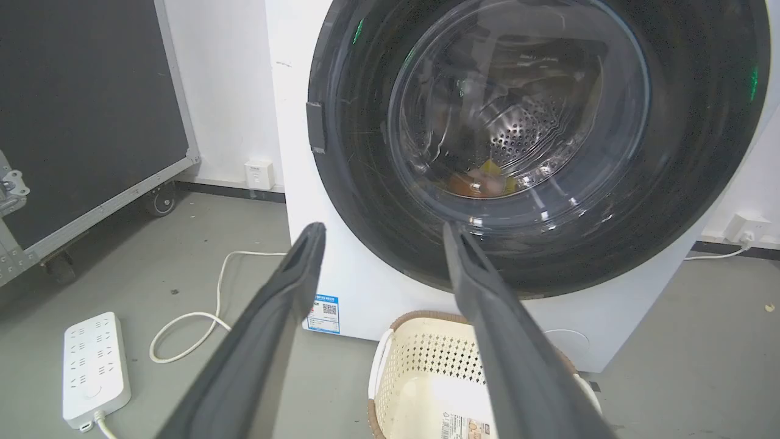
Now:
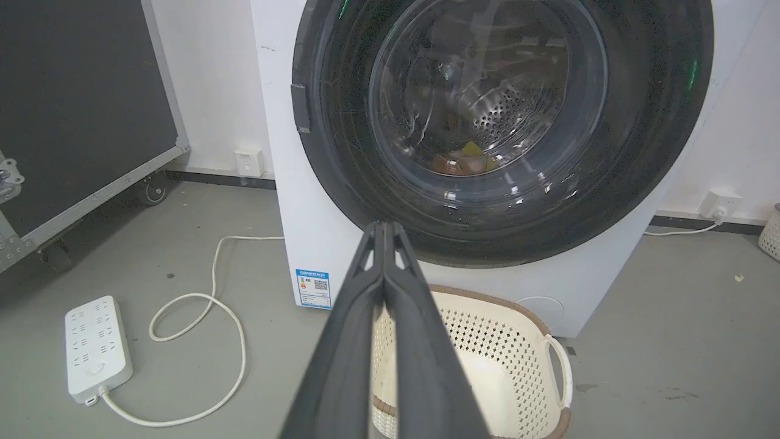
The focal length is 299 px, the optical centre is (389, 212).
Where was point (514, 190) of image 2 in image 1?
[544, 216]
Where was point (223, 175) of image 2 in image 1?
[233, 187]
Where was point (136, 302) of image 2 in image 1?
[138, 319]
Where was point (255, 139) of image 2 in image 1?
[265, 152]
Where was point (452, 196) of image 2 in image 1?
[478, 222]
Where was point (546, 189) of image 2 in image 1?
[580, 215]
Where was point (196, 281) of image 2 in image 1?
[200, 299]
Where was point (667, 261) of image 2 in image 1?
[693, 288]
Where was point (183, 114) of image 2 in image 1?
[195, 126]
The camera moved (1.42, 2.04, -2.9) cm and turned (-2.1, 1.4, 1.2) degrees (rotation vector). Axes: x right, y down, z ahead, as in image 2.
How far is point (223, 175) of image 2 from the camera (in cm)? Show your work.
Match in image 1: (233, 187)
Lens distortion: small
Without the rotation = (233, 187) rotated by (2.1, -1.4, -1.2) degrees = (222, 179)
Shift in y = 179 - 175 = 4 px, too small to triangulate
Depth by eye ≈ 114.5 cm
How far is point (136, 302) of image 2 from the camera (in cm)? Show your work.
Match in image 1: (138, 319)
Lens distortion: too large to triangulate
Depth by eye ≈ 68.6 cm
